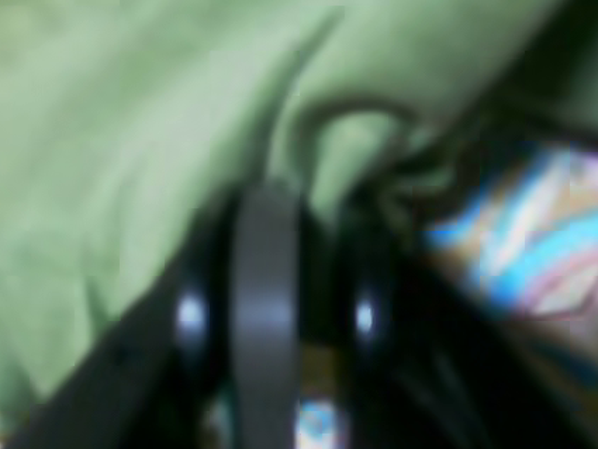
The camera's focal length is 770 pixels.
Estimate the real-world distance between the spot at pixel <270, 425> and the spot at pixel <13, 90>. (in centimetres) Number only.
15.9

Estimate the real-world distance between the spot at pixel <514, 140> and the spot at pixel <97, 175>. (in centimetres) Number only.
9.1

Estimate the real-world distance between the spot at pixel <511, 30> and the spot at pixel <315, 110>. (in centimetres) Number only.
2.9

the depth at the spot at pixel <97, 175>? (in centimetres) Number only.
17.4

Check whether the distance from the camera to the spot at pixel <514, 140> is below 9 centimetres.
nope

